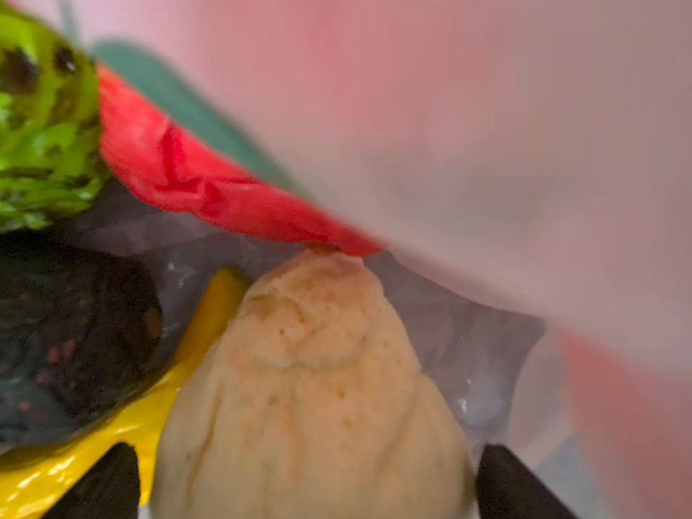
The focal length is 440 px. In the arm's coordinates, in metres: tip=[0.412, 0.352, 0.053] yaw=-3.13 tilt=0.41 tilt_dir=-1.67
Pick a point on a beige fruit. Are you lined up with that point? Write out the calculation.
Beige fruit: pixel (307, 364)
Spot straight below the gripper: (319, 464)
Error right in the image ≈ -0.003 m
Error up in the image ≈ 0.025 m
Image right, in the arm's axes = (cos(yaw), sin(yaw)) = (cos(-3.13), sin(-3.13)) = (-1.000, -0.012)
Image up, in the arm's axes = (-sin(yaw), cos(yaw)) = (0.012, -1.000)
Move = error right * image right + error up * image up = -0.003 * (-1.000, -0.012) + 0.025 * (0.012, -1.000) = (0.003, -0.025) m
New position = tip + move = (0.412, 0.352) + (0.003, -0.025) = (0.415, 0.327) m
Distance to move = sqrt(0.003^2 + (-0.025)^2) = 0.025 m
Lined up (within 0.02 m)? 0.025 >= 0.02, so no
